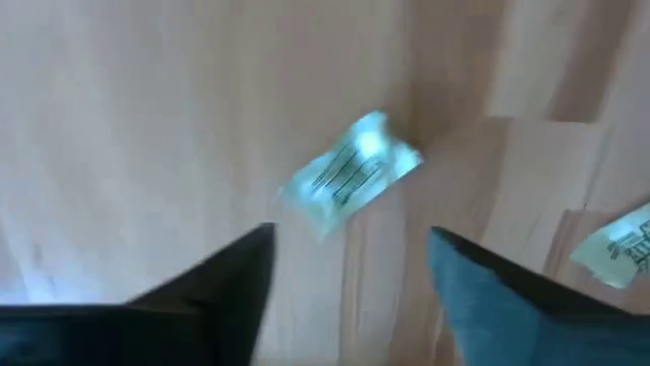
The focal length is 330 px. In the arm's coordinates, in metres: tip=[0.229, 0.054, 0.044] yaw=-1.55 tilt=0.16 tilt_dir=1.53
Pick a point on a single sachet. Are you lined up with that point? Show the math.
Single sachet: pixel (350, 173)
Spot straight below the gripper: (365, 191)
Gap right in the picture ≈ -0.008 m
Gap up in the picture ≈ 0.008 m
Picture right, in the arm's axes = (cos(yaw), sin(yaw)) = (cos(-1.55), sin(-1.55)) = (0.021, -1.000)
Picture up, in the arm's axes = (-sin(yaw), cos(yaw)) = (1.000, 0.021)
Move = gap right × picture right + gap up × picture up = -0.008 × (0.021, -1.000) + 0.008 × (1.000, 0.021) = (0.008, 0.008) m
Target = tip + move = (0.229, 0.054) + (0.008, 0.008) = (0.237, 0.062) m
Length of the move = √(0.008² + 0.008²) = 0.011 m
Lined up (within 0.02 m)? 0.011 < 0.02, so yes
